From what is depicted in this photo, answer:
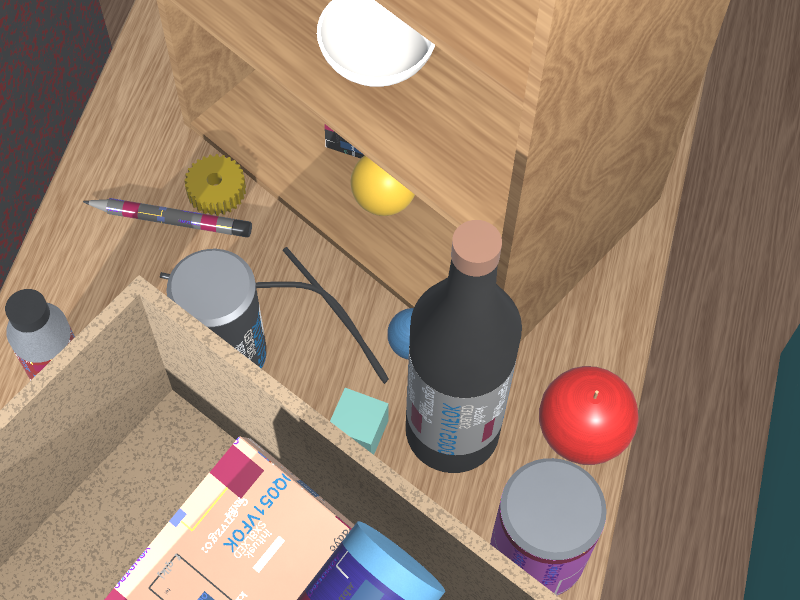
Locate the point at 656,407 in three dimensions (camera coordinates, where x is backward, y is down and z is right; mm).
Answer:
(-2018, 163, 388)

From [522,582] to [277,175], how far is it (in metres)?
0.473

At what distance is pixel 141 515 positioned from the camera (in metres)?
1.032

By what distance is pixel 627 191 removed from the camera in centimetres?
106.4

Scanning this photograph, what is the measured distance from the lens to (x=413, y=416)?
1001 millimetres

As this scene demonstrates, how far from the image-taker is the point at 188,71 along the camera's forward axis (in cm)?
113.8

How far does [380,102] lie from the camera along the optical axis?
0.987m

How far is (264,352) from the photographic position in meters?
1.082

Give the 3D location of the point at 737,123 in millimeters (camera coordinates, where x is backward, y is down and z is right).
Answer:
(-2260, -299, 572)

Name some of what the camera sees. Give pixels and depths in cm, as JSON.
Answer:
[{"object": "marker", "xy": [173, 216], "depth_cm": 114.4}]

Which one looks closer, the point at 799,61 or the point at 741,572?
the point at 741,572

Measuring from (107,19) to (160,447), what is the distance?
4.788 feet

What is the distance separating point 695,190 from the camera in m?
2.197

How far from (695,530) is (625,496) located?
11.0cm

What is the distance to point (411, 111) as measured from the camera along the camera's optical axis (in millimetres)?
984

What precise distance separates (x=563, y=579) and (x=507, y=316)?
0.704 ft

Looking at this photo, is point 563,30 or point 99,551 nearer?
point 563,30

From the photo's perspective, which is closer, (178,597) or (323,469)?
(178,597)
